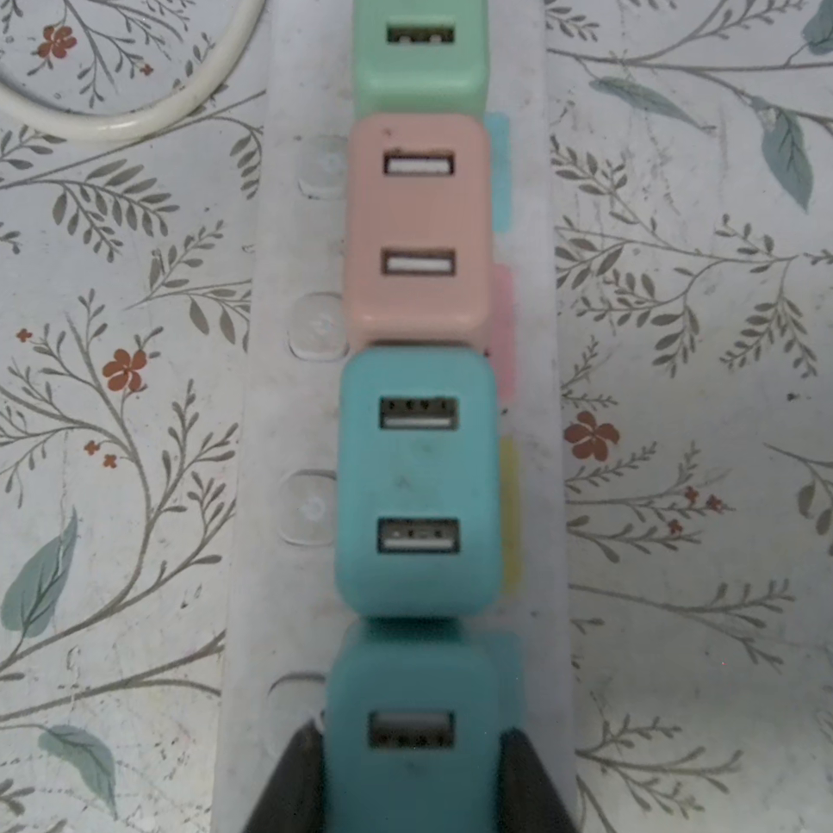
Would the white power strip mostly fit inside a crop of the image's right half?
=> No
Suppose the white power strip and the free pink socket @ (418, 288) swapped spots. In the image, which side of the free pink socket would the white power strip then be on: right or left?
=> Right
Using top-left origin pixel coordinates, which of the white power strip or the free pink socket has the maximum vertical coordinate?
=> The white power strip
